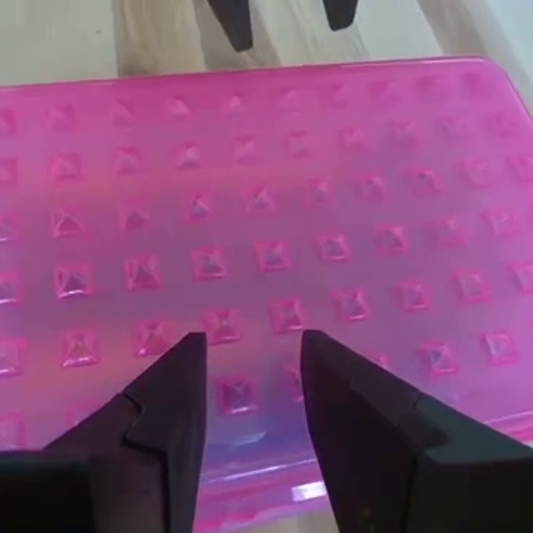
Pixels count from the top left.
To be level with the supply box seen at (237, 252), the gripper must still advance 1in.
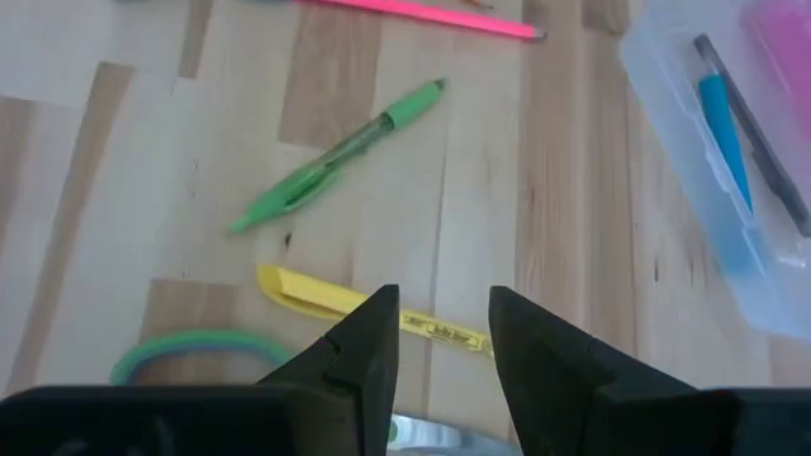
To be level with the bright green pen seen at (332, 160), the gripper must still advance 4in.
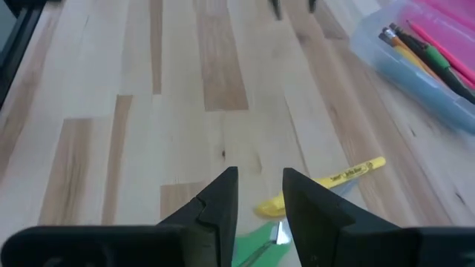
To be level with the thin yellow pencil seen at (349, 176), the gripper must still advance 4in.
